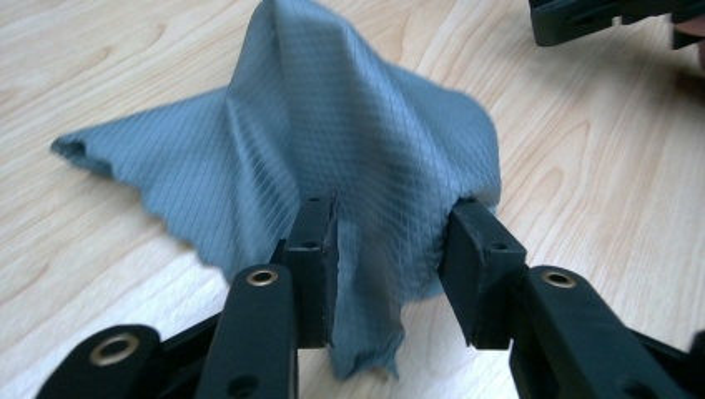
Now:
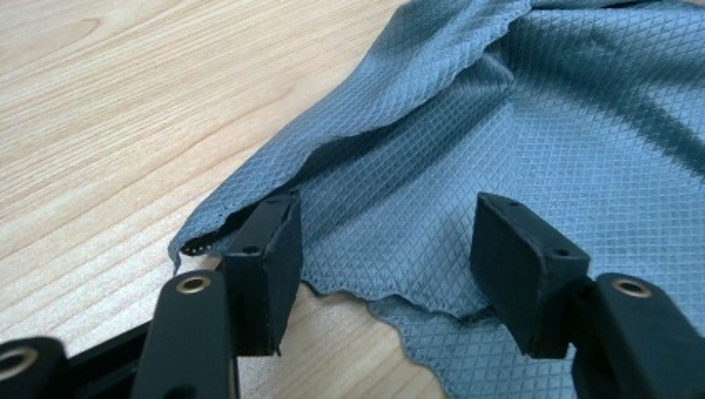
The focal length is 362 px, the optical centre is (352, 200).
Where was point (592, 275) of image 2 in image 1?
on the gripper
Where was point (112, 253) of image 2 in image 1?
out of view
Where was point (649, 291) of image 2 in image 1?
on the gripper
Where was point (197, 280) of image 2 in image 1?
on the gripper
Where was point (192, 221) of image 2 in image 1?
moved
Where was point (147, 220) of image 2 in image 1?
out of view
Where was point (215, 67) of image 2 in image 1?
out of view
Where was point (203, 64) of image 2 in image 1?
out of view
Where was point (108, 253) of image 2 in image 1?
out of view
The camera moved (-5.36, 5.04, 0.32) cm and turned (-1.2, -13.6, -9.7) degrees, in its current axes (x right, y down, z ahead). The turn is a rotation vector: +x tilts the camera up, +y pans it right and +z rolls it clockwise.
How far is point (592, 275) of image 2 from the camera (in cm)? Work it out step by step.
Same point in image 1: it moves with the camera, so can't triangulate
Estimated depth ~ 9.4 cm
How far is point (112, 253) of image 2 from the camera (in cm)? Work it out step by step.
Same point in image 1: out of view, so can't triangulate
Estimated depth ~ 10.9 cm
